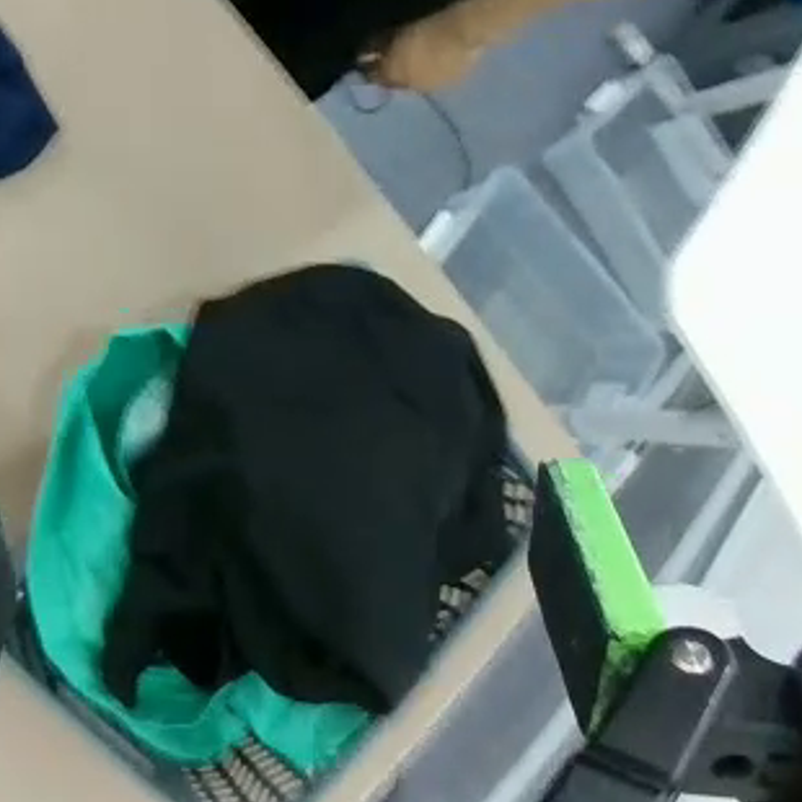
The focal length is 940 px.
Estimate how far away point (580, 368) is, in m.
1.82
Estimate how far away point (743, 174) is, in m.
0.89
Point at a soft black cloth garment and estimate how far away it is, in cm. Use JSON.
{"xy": [314, 485], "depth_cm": 40.5}
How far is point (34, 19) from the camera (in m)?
0.61
